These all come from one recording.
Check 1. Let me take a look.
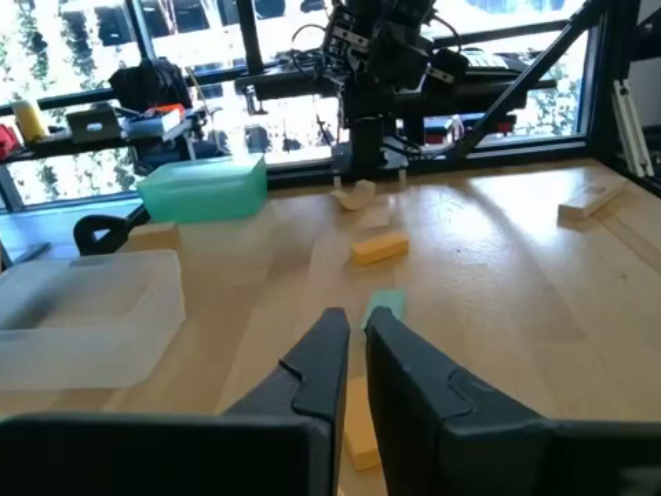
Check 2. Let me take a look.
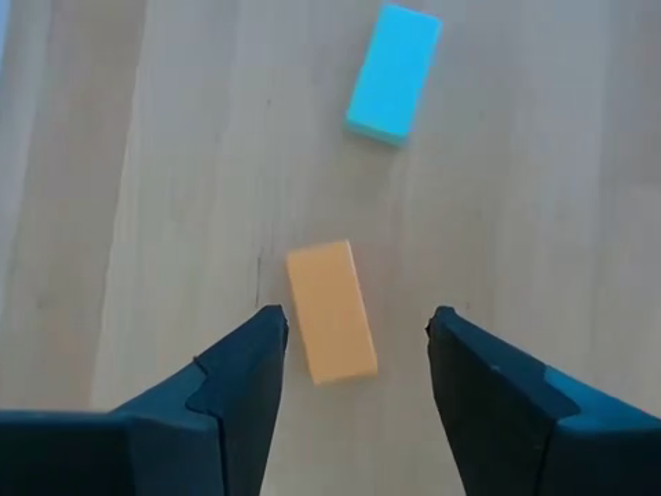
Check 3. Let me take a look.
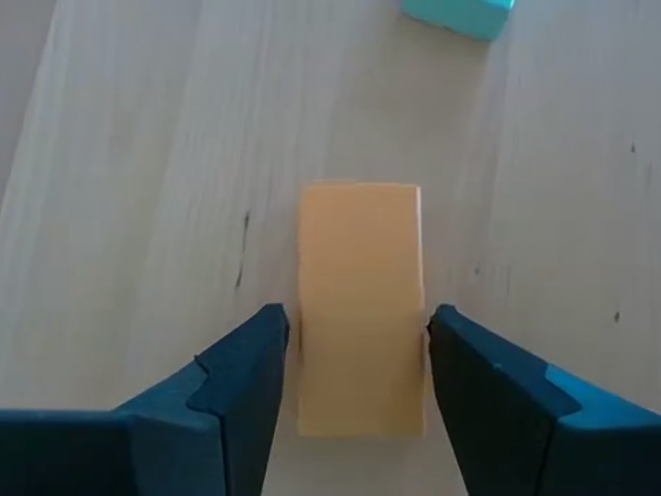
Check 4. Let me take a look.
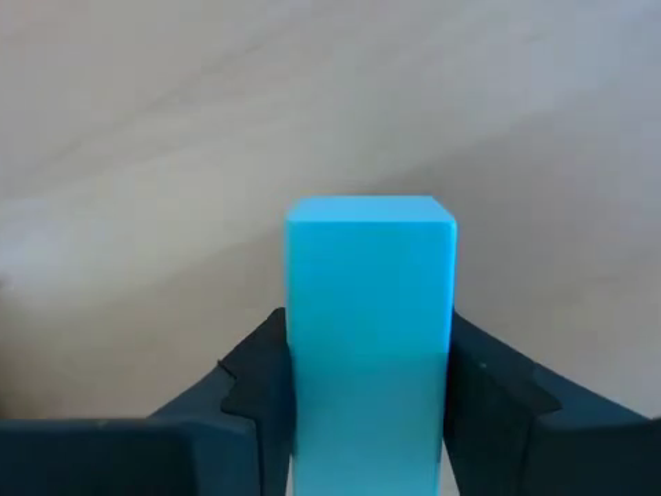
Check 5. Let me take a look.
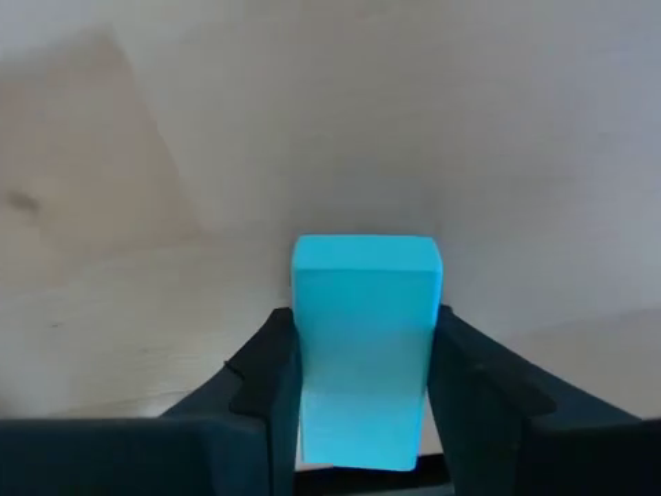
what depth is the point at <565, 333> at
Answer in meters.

About 0.129 m

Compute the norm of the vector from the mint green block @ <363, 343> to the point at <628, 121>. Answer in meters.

About 0.074 m

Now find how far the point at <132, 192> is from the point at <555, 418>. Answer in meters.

About 0.097 m

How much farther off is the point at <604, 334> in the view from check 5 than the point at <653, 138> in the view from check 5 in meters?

About 0.030 m

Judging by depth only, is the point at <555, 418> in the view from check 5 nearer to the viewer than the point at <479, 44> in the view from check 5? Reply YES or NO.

YES

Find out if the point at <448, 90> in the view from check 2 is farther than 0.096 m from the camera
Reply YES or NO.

YES

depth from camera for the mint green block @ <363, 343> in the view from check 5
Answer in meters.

About 0.092 m

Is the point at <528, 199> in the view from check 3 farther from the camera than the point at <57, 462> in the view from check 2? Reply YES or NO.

YES

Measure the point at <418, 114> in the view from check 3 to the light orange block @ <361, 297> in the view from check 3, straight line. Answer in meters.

About 0.061 m

